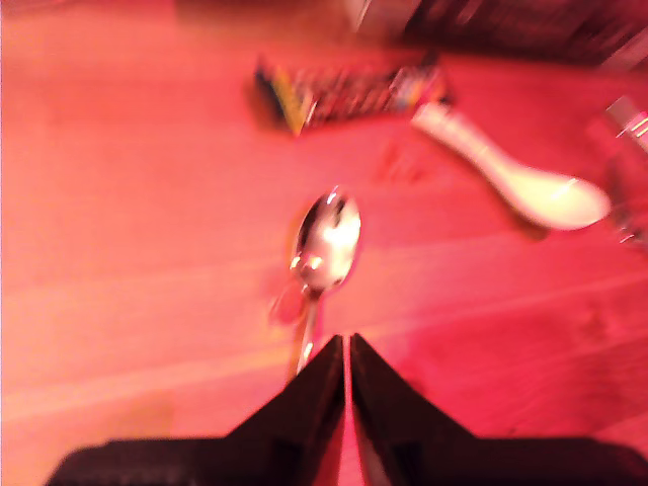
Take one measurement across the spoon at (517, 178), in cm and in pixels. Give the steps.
Physical span ≈ 15.1 cm
Opposite edges: (412, 121), (596, 221)
Apparent span = √((596 − 412)² + (221 − 121)²) = 209 px
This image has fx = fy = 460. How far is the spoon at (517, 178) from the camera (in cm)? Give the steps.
Depth = focal length × physical span / apparent span = 460 × 15.1 / 209 = 33.2 cm
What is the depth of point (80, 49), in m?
0.290
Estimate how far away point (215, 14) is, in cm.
33.5
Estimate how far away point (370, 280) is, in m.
0.292
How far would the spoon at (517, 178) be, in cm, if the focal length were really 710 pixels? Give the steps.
Depth = focal length × physical span / apparent span = 710 × 15.1 / 209 = 51.3 cm
